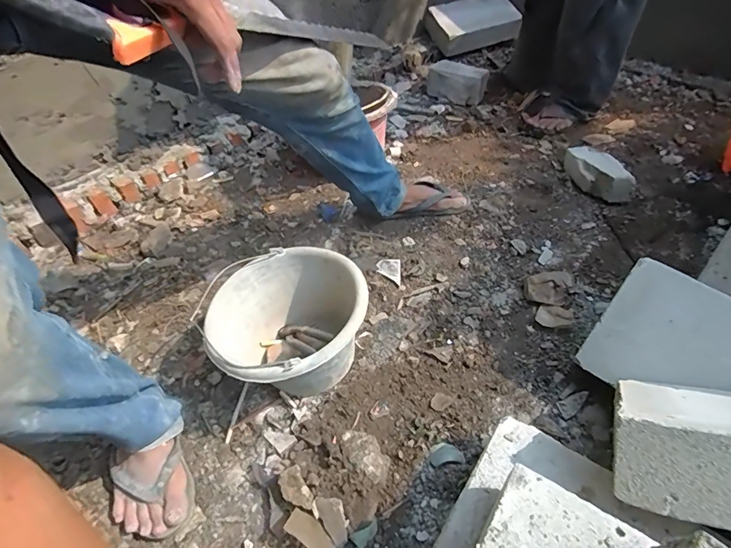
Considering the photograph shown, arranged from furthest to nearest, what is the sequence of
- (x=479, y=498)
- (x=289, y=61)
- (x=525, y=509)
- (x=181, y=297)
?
1. (x=181, y=297)
2. (x=289, y=61)
3. (x=479, y=498)
4. (x=525, y=509)

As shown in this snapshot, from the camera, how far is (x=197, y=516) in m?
0.65

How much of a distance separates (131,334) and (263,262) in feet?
1.14

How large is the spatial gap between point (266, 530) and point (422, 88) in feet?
4.77

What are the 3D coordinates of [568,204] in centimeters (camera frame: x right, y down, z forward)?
(51.2, -17.3, 103.6)

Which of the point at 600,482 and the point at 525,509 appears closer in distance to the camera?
the point at 525,509

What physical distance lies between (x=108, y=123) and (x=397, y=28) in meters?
1.11

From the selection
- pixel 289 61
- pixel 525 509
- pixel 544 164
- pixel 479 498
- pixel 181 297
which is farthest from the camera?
pixel 544 164

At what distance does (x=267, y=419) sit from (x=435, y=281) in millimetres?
413

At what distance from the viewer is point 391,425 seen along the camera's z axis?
69.8 centimetres

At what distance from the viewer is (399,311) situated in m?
0.85

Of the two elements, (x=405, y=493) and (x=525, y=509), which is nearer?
(x=525, y=509)

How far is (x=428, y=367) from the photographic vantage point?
752 millimetres

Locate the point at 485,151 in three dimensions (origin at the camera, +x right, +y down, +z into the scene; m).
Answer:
(0.362, -0.367, 1.257)

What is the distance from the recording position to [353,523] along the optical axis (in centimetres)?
60.1

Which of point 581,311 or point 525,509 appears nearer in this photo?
point 525,509

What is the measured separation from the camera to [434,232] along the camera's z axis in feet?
3.29

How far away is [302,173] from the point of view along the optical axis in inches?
48.58

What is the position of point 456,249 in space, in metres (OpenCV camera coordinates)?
(0.207, -0.055, 0.948)

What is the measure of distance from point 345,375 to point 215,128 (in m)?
0.96

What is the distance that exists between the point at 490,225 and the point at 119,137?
3.342 feet

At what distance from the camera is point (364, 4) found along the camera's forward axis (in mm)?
1540

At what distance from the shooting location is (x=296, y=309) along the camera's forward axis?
0.82 meters
